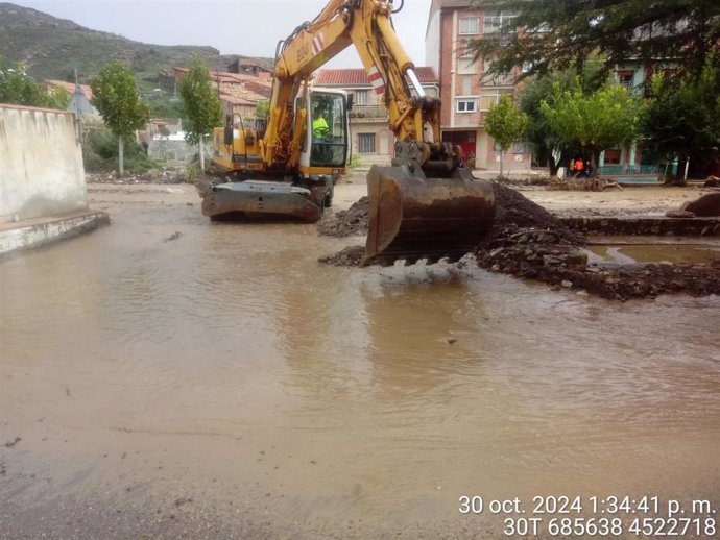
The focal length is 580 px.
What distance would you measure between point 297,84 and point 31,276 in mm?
6772

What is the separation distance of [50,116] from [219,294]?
20.1 feet

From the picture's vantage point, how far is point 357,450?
3182 mm

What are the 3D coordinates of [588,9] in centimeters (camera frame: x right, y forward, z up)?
(274, 699, 313)

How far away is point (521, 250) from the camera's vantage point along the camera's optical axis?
7652 millimetres

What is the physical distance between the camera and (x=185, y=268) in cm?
779

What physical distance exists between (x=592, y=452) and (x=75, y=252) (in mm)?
8096

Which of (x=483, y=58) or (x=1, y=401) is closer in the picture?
(x=1, y=401)

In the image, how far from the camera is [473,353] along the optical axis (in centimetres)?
462

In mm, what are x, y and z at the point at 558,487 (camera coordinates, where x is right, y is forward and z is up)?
(971, 2836, -1062)

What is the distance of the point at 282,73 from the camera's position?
1187 centimetres

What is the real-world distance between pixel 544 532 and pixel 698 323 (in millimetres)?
3708

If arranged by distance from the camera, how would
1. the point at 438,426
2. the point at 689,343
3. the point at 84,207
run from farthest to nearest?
1. the point at 84,207
2. the point at 689,343
3. the point at 438,426

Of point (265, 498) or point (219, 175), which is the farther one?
point (219, 175)

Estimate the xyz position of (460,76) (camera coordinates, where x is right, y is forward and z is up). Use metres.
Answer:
(6.44, 37.12, 12.37)

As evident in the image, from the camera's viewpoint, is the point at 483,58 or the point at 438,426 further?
the point at 483,58

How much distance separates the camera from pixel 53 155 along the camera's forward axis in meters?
10.4

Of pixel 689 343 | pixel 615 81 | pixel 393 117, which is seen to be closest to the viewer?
pixel 689 343

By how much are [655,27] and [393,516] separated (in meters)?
8.15

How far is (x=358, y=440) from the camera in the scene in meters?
3.29

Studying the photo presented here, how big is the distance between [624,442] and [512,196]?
25.8 feet

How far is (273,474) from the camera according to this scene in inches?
116

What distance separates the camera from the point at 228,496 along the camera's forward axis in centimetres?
277
